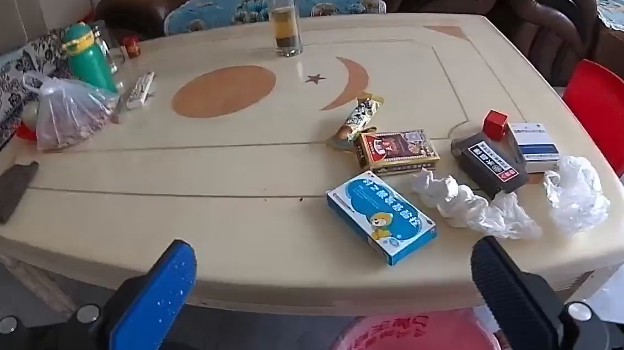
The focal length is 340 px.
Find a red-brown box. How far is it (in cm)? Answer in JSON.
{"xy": [398, 152], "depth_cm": 41.0}
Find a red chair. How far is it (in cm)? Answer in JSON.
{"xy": [605, 113], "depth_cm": 54.9}
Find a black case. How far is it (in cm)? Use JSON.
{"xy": [489, 160], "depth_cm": 38.0}
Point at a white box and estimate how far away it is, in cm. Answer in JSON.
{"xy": [533, 143], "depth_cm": 40.2}
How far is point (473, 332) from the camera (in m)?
0.427
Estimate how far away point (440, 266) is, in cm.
30.9
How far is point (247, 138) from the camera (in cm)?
49.0
